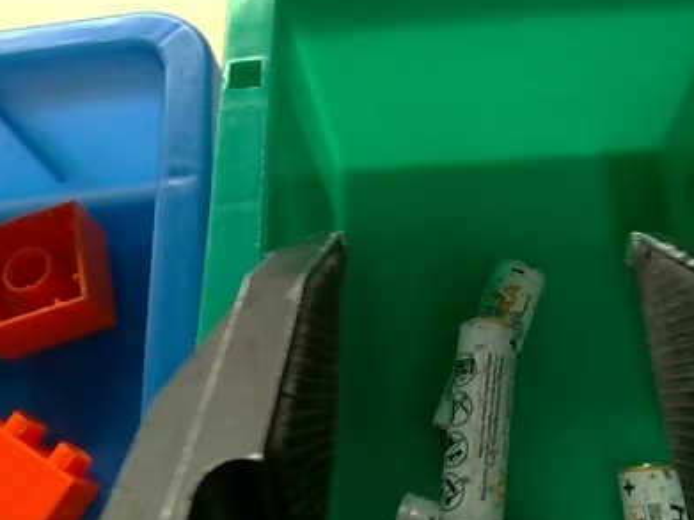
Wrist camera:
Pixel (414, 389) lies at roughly 191 millimetres from the camera.
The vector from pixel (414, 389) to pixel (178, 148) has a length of 88 millimetres.
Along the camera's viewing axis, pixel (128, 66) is 175 millimetres out.
